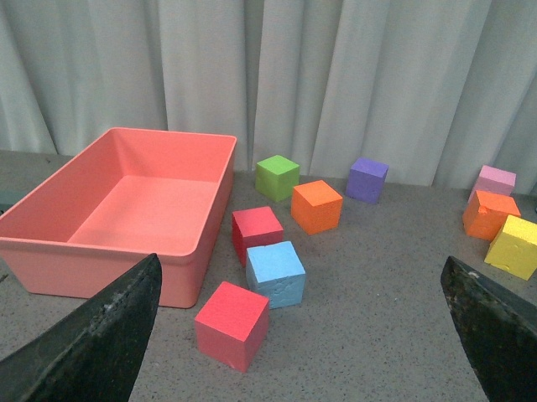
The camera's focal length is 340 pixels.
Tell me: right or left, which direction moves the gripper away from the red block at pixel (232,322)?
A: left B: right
B
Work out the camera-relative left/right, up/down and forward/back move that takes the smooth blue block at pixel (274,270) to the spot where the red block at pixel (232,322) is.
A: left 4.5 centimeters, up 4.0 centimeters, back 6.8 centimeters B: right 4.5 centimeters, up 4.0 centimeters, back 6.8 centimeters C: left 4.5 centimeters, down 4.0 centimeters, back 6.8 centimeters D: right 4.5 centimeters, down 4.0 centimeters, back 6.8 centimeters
C
